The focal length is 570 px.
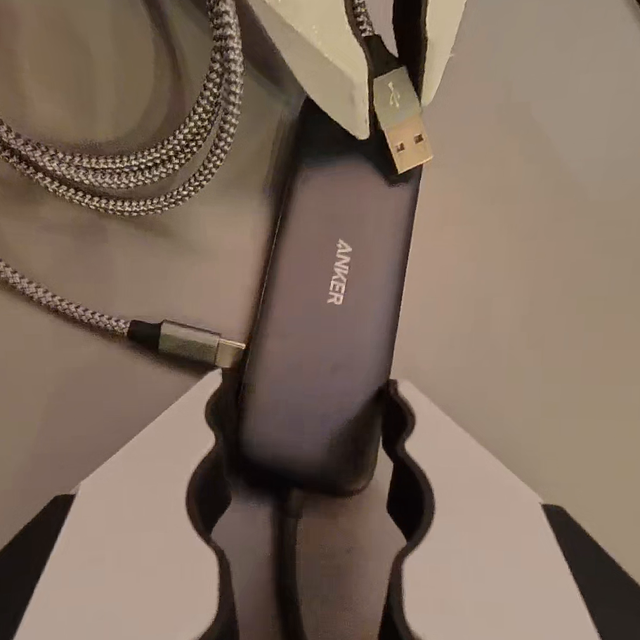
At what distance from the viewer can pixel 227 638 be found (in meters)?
0.067

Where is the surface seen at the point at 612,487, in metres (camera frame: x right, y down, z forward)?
(0.093, 0.054, 0.175)

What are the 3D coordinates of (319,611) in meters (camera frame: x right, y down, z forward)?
(0.000, 0.077, 0.135)

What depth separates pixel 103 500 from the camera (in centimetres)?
8.7

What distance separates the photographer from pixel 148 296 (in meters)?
0.157

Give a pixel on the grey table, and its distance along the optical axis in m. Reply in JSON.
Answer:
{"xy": [620, 386], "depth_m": 0.191}

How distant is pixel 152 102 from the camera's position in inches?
7.11

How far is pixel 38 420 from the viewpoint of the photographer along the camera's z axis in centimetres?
13.6

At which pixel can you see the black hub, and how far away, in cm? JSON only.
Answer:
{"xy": [328, 291], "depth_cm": 16.0}

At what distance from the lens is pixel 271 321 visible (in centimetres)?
15.3

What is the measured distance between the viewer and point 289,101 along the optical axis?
0.195 meters

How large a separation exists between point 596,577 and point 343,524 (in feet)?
0.268

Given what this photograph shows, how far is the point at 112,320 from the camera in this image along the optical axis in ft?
0.481
